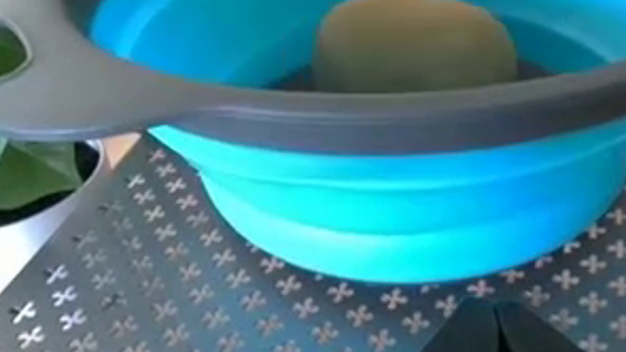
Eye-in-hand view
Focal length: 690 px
What distance is the brownish fruit at pixel (416, 41) from the camera at, in cm? Use a full sentence.
The brownish fruit at pixel (416, 41) sits 21.2 cm from the camera.

What distance is the spot at pixel (580, 219) from the camera at, in cm? Use a full sentence.
The spot at pixel (580, 219) sits 18.1 cm from the camera.

What distance is the spot at pixel (223, 236) from the camera at, in cm? Use a full sentence.
The spot at pixel (223, 236) sits 22.0 cm from the camera.

